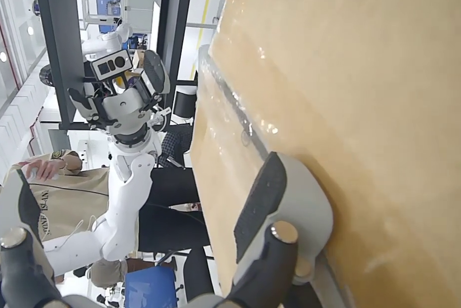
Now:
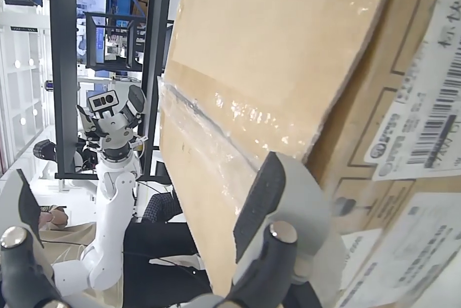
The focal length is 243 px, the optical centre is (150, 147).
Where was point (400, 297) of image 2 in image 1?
out of view
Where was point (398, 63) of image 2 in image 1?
out of view
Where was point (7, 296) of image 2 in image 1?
on the gripper
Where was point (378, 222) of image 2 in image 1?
out of view
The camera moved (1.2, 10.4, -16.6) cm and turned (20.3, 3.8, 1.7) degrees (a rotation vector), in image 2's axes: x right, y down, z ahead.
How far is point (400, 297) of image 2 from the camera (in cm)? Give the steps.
Match in image 1: out of view, so can't triangulate
Depth by eye ~ 15.9 cm
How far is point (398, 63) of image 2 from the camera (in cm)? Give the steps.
Match in image 1: out of view, so can't triangulate
Depth by eye ~ 8.0 cm
